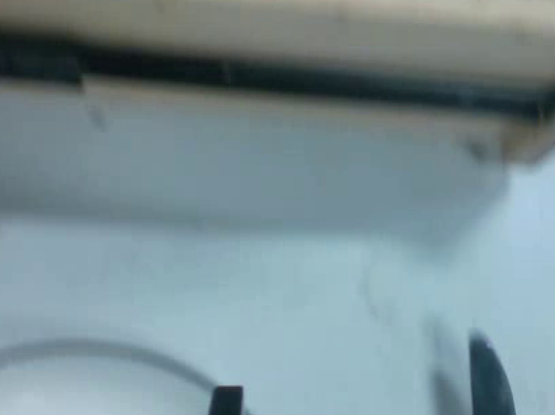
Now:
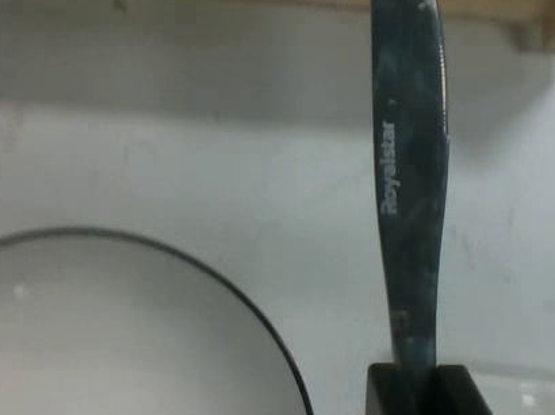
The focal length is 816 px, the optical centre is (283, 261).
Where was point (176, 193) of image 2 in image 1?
[158, 300]
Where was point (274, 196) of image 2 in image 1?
[253, 301]
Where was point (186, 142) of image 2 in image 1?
[166, 249]
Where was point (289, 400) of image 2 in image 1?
out of view
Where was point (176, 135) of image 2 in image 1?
[156, 242]
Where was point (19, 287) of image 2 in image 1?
[3, 403]
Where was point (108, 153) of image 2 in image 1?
[89, 261]
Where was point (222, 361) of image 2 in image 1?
out of view
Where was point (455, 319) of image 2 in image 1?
out of view
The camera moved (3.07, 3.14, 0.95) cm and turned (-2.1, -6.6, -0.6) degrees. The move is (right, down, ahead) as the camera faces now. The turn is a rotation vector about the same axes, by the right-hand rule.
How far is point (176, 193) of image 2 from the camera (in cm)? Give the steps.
Match in image 1: (158, 300)
Lens distortion: small
Without the rotation = (158, 300) rotated by (2.1, 6.6, 0.6) degrees = (253, 269)
Disparity in x = 253 - 176 = 77 px
Pixels from centre = 253 - 283 = -30 px
Depth = (focal length * move right - pixels from centre * move ahead) / disparity = (816 * 3.07 - (-30) * 0.95) / 77 = (2505.12 - (-28.5)) / 77 = 2533.62 / 77 = 32.9 cm
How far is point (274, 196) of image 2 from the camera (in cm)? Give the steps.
Match in image 1: (253, 301)
Lens distortion: small
Without the rotation = (253, 301) rotated by (2.1, 6.6, 0.6) degrees = (347, 271)
Disparity in y = 271 - 196 = 75 px
Pixels from centre = 271 - 261 = 10 px
Depth = (focal length * move down - pixels from centre * move ahead) / disparity = (816 * 3.14 - 10 * 0.95) / 75 = (2562.24 - 9.5) / 75 = 2552.74 / 75 = 34.0 cm
